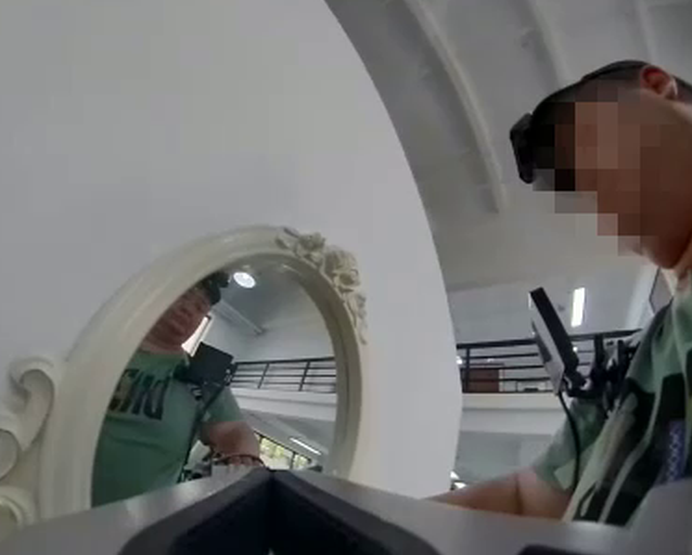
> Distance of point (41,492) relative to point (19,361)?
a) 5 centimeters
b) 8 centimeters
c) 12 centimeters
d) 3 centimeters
c) 12 centimeters
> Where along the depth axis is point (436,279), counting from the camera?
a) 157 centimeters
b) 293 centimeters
a) 157 centimeters
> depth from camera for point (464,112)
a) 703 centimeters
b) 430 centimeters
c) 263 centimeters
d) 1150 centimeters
b) 430 centimeters
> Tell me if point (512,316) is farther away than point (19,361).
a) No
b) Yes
b) Yes
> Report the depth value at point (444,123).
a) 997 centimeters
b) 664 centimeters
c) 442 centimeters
c) 442 centimeters
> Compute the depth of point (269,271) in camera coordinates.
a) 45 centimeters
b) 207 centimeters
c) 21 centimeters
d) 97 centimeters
a) 45 centimeters
